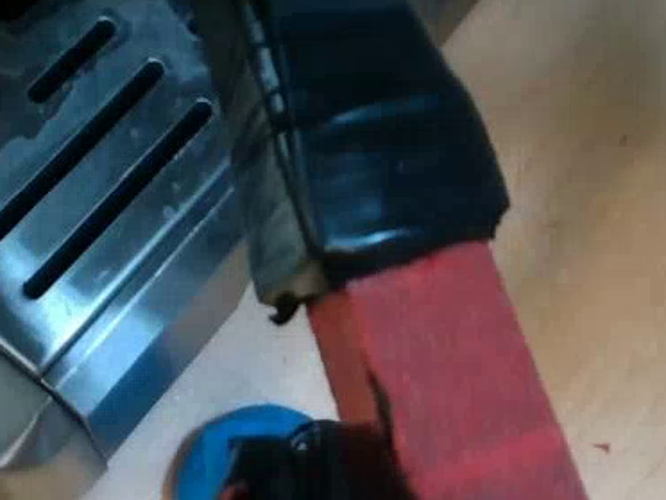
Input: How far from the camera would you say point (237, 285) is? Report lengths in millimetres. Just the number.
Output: 287
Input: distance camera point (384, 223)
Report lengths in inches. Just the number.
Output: 4.6
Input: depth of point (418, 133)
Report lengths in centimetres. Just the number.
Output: 12.2
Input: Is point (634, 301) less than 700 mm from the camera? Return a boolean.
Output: True
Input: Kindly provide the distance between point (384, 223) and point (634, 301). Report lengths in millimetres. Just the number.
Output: 255
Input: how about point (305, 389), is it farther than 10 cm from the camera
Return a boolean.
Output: True
